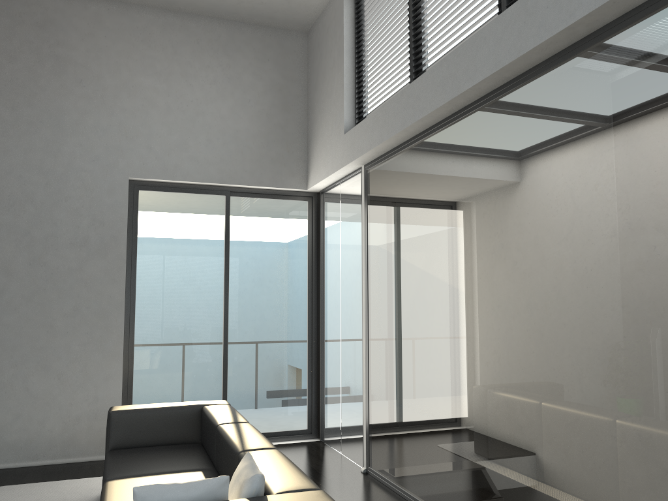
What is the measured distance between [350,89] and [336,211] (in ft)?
4.06

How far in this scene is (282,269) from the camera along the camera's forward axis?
632 centimetres

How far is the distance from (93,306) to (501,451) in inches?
158

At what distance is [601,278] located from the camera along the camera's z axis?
261 centimetres

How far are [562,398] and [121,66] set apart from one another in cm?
511

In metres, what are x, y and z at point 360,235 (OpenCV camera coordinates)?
(0.24, -0.14, 5.31)

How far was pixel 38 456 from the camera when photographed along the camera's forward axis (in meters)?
5.25

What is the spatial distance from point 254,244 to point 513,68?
374 cm

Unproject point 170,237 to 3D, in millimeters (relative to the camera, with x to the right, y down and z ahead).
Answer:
(-1673, -130, 5923)

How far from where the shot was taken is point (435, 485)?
12.8 ft

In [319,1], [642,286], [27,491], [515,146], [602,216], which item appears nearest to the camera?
[642,286]

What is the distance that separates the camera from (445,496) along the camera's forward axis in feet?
12.4

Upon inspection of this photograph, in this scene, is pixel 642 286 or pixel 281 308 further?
pixel 281 308

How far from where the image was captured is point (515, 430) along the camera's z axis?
3.14 m

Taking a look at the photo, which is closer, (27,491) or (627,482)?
(627,482)

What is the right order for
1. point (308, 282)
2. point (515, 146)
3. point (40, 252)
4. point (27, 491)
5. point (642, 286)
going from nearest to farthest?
1. point (642, 286)
2. point (515, 146)
3. point (27, 491)
4. point (40, 252)
5. point (308, 282)

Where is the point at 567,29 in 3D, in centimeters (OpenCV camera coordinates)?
(107, -102, 267)

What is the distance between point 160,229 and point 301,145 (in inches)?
69.5

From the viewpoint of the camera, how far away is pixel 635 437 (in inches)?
94.8

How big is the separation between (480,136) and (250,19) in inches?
145

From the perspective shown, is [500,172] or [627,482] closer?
[627,482]

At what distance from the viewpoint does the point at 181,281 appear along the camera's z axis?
5923 mm

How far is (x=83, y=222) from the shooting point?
18.2 ft
